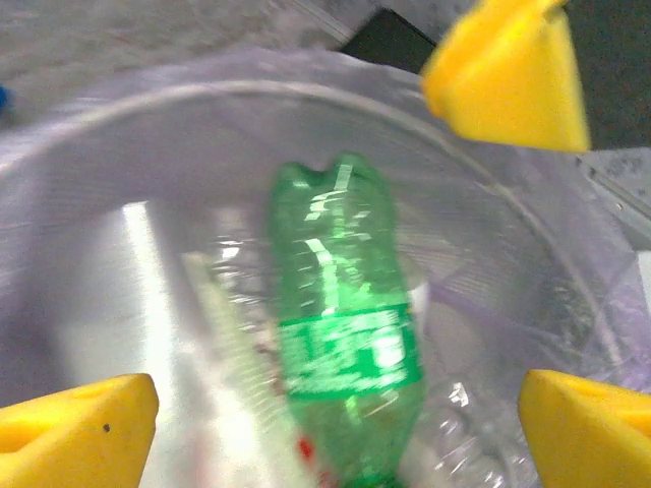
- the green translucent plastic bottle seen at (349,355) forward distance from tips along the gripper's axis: 5.3 centimetres
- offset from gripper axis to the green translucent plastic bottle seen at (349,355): right 0.5 centimetres / down 3.4 centimetres
